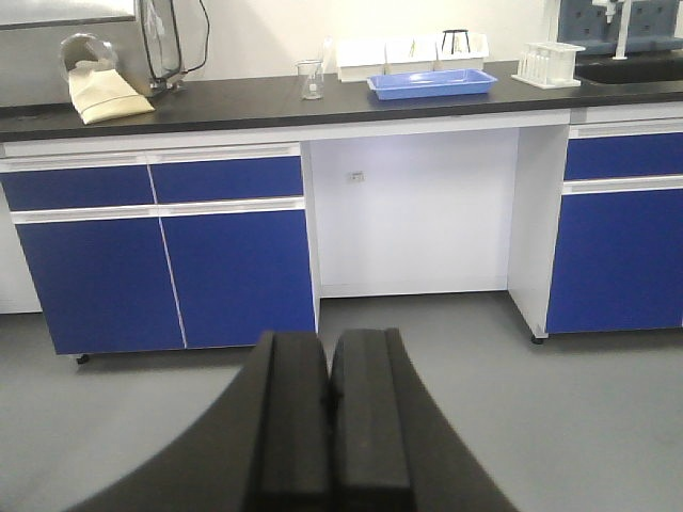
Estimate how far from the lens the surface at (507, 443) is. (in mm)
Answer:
1251 millimeters
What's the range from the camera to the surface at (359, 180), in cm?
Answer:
170.8 centimeters
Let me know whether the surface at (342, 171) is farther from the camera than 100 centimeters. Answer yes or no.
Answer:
yes
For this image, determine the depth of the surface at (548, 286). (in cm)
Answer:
146.5 centimeters
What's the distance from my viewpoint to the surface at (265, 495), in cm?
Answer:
7.1 centimeters
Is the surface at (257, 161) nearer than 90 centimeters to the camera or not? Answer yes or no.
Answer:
no
